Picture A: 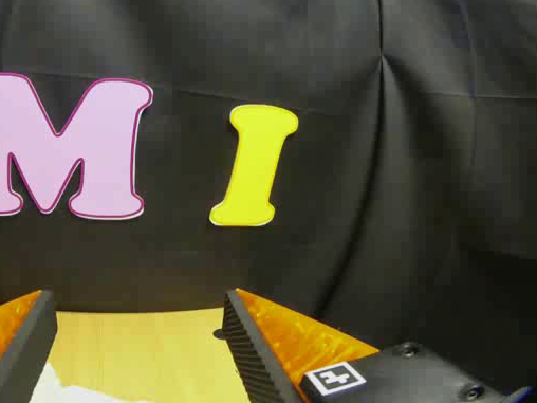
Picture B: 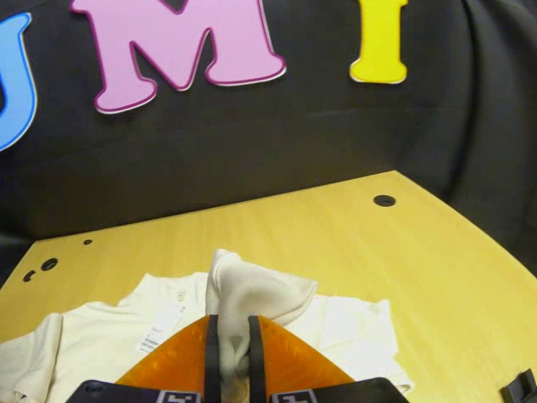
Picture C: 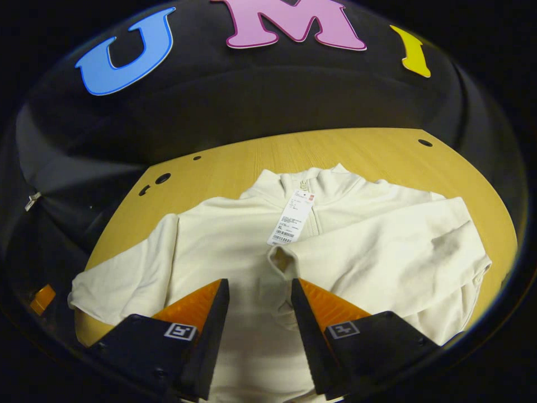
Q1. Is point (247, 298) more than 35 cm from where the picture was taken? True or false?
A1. False

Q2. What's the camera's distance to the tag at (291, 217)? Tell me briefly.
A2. Looks like 26.9 cm.

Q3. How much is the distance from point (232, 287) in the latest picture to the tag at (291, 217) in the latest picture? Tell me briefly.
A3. About 14.2 cm.

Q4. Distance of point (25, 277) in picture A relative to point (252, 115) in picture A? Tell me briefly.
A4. The distance is about 66.2 cm.

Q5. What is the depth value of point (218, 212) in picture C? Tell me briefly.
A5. Maybe 29.8 cm.

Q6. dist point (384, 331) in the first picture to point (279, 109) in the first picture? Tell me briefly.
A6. Around 72.9 cm.

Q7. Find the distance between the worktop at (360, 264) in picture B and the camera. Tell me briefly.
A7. Close to 44.8 cm.

